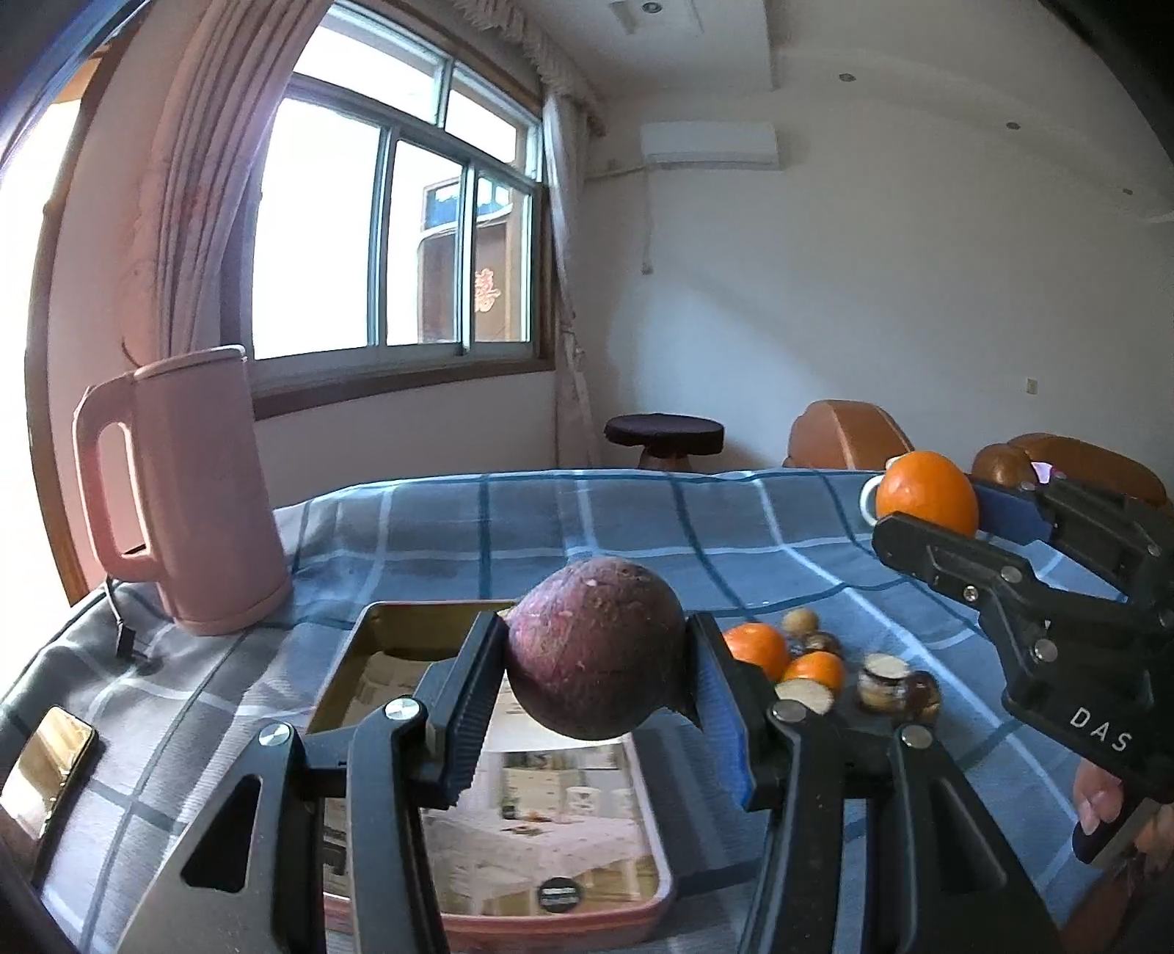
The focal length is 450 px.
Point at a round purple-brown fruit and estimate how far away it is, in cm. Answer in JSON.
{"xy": [596, 637], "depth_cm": 9.6}
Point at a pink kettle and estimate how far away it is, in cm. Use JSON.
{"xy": [213, 558], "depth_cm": 26.5}
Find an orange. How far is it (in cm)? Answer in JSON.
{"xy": [923, 485], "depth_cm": 11.0}
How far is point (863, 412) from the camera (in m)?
1.338
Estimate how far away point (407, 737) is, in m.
0.069
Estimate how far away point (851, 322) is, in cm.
205.7
